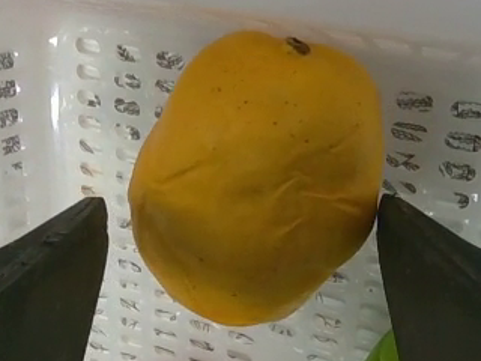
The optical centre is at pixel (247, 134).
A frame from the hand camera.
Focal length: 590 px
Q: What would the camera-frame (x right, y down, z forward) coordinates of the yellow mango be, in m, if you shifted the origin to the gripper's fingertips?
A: [0.003, -0.008, -0.024]
